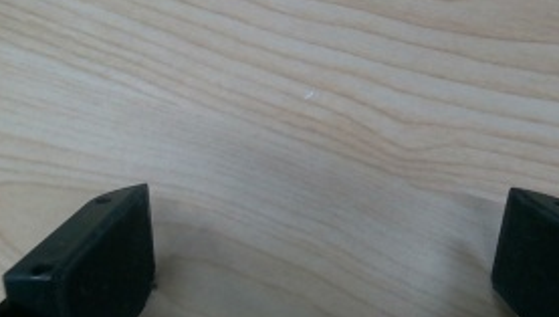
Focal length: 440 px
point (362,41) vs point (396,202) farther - Point (362,41).
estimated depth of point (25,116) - 12.6 cm.
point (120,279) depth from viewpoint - 7.6 cm.
